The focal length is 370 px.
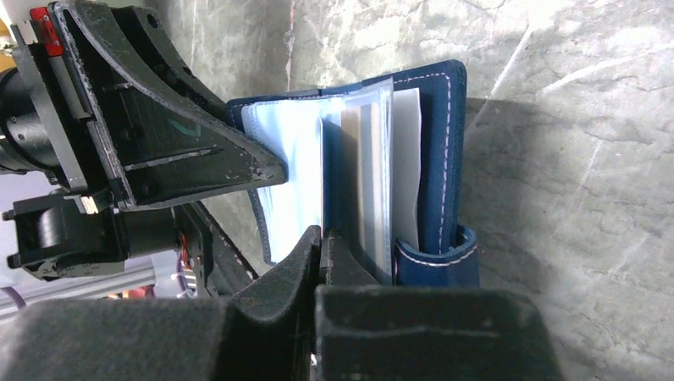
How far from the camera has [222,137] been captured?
19.1 centimetres

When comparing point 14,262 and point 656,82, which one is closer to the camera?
point 656,82

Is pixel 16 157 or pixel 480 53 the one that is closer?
pixel 480 53

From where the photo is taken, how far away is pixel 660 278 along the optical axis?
0.272 ft

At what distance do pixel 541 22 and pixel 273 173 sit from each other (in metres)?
0.14

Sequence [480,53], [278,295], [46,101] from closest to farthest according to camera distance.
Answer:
[278,295], [480,53], [46,101]

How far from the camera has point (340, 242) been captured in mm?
122

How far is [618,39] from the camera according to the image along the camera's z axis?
8.3 cm

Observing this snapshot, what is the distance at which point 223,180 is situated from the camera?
0.20 m

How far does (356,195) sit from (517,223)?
5.6 centimetres

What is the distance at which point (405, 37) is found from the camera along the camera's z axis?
0.439 ft

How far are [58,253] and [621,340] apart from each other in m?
0.41

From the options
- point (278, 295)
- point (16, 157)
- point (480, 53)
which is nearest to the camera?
point (278, 295)

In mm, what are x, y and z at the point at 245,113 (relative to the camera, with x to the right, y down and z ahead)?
(-48, -41, 195)

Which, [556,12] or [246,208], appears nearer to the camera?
[556,12]

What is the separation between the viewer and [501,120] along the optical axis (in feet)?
0.36

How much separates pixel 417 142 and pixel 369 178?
24mm

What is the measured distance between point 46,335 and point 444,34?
0.12 meters

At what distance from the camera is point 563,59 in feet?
0.30

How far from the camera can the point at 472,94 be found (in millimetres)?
115

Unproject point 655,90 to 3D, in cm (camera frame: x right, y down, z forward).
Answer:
(7.0, -2.2, 7.9)

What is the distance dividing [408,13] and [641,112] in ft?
0.26

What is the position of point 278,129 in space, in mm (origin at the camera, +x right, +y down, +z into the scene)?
(-29, -31, 187)
